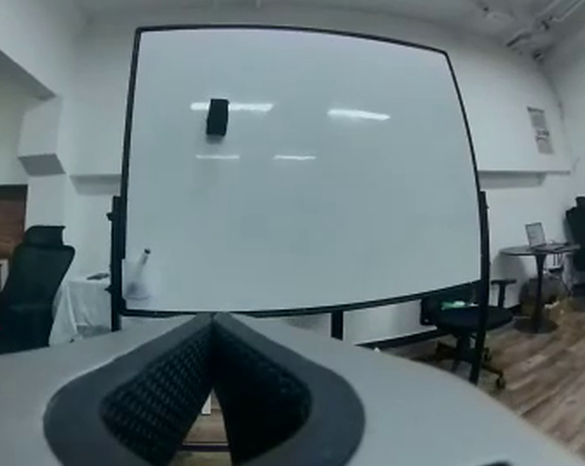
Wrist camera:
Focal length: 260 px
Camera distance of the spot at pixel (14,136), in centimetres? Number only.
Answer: 145.2
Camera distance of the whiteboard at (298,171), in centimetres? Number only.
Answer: 77.7
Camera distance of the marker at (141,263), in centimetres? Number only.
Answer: 60.1
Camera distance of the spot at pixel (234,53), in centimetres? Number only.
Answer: 69.9
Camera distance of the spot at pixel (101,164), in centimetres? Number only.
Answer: 168.0
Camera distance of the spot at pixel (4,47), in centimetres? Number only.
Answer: 73.0
